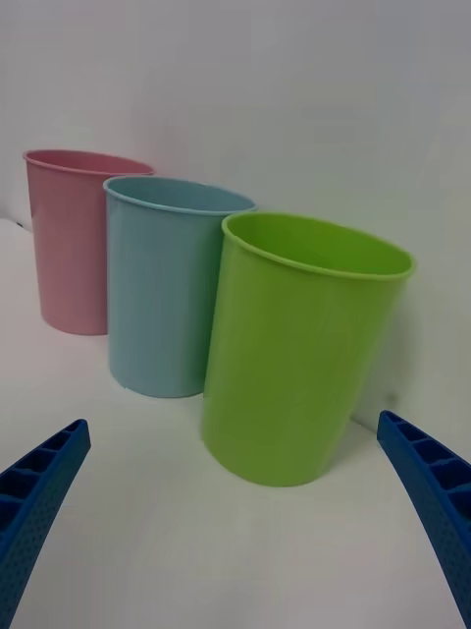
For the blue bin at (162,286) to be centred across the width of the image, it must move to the right.
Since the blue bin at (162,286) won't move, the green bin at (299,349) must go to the left in the image to meet it.
